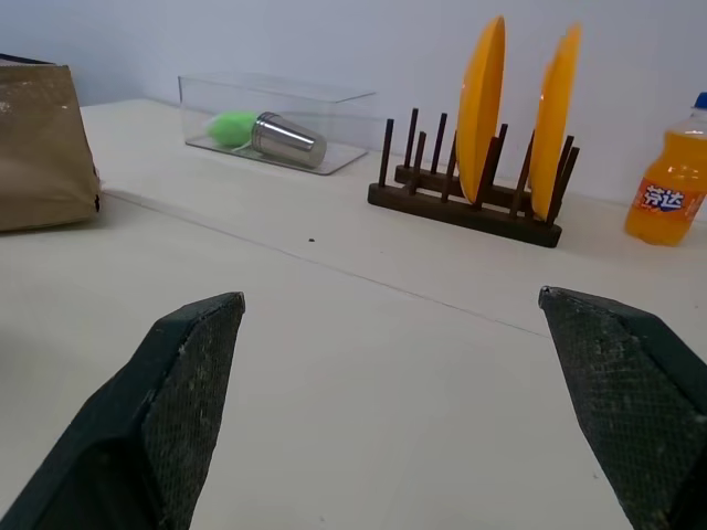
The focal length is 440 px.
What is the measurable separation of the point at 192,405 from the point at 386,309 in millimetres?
245

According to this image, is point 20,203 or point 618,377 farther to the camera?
point 20,203

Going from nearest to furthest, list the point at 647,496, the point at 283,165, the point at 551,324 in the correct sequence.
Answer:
the point at 647,496 < the point at 551,324 < the point at 283,165

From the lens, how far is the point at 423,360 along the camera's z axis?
0.266 m

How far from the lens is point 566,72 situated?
1.189ft

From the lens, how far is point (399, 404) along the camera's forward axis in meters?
0.231

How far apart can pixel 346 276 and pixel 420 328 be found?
0.082 meters

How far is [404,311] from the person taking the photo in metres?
0.311

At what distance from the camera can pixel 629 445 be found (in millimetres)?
72

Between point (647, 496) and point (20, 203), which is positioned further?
point (20, 203)

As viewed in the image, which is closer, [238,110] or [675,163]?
[675,163]

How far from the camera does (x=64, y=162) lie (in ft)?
1.167

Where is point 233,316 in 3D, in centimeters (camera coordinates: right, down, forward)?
(-2.6, 1.1, 9.7)

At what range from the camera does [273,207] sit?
46.2 cm

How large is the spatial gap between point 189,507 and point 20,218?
14.97 inches

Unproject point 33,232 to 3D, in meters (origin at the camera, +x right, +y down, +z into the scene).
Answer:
(-0.269, -0.029, 0.367)

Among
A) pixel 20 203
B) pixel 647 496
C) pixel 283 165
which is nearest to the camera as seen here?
pixel 647 496

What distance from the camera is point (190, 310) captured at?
3.32 inches

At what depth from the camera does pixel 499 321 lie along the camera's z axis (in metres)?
0.311

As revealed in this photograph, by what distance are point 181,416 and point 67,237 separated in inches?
14.43

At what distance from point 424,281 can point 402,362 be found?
0.351ft

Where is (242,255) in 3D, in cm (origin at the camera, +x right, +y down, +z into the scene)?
(-8.9, -0.9, 36.3)

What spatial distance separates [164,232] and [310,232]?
133 mm
